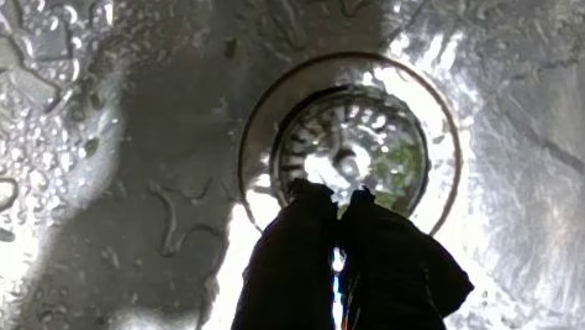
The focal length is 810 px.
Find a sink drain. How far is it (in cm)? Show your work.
Location: (352, 125)
Endpoints: (244, 139), (457, 144)
Size in pixels = √((457 - 244)² + (144 - 139)²) = 213 px
Actual size ≈ 11.6 cm
Depth = focal length · actual size / size in pixels = 810 · 11.6 / 213 = 44.1 cm
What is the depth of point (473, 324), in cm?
46.4
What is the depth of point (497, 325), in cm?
46.3
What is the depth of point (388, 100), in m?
0.432
